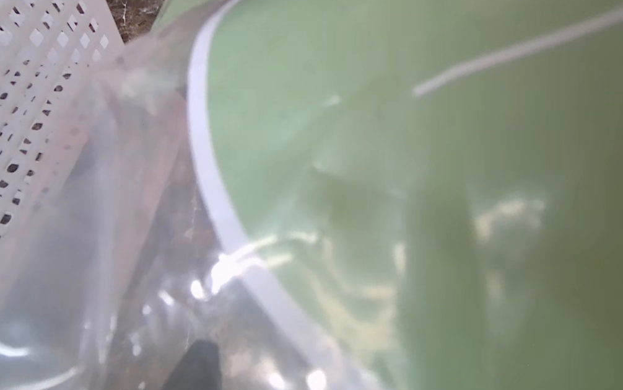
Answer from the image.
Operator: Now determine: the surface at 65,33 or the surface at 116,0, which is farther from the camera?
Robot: the surface at 116,0
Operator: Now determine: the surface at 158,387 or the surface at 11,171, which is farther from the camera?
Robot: the surface at 11,171
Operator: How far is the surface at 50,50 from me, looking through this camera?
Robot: 199mm
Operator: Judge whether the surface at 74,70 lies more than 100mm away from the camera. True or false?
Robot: true
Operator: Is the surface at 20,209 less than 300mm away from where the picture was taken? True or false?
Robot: true
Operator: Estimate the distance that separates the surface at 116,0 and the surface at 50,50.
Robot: 135mm
